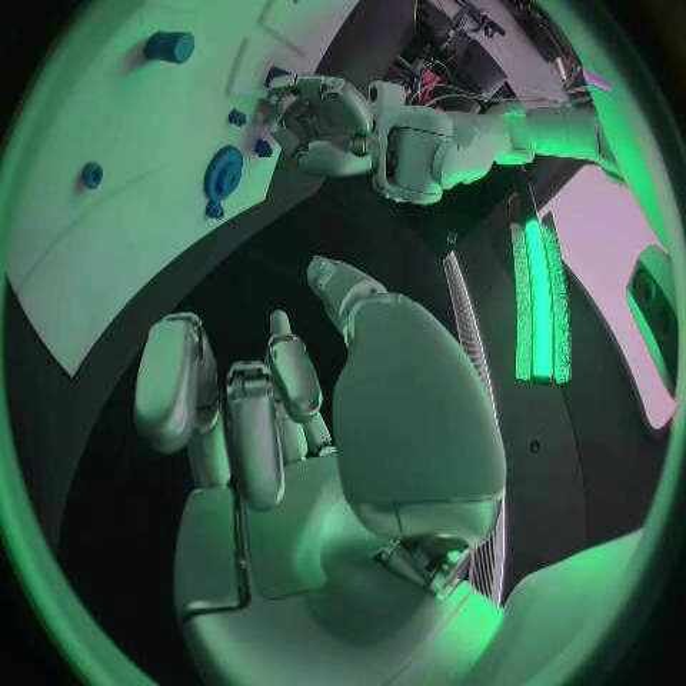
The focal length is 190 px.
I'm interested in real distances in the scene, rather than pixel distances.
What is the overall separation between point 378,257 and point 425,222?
1.508 metres

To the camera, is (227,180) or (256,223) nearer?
(227,180)

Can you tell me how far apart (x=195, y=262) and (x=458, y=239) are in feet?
10.048

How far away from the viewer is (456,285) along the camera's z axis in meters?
2.080

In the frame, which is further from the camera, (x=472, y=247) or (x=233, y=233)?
(x=472, y=247)

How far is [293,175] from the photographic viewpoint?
41.3 centimetres

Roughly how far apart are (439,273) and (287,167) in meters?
2.366

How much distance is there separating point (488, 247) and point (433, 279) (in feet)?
2.642

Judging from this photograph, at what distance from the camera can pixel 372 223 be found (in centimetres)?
162.7

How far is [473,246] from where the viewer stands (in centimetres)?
203.1

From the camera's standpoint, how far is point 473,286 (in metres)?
1.841

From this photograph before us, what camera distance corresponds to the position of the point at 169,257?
18.1 cm

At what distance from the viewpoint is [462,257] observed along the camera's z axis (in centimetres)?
216.5

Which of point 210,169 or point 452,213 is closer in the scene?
point 210,169

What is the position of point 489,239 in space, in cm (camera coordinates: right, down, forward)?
(186.8, -102.5, 180.8)

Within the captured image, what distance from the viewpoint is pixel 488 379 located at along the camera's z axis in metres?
1.301

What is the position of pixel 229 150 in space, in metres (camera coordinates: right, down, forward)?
(-0.128, -0.183, 0.164)
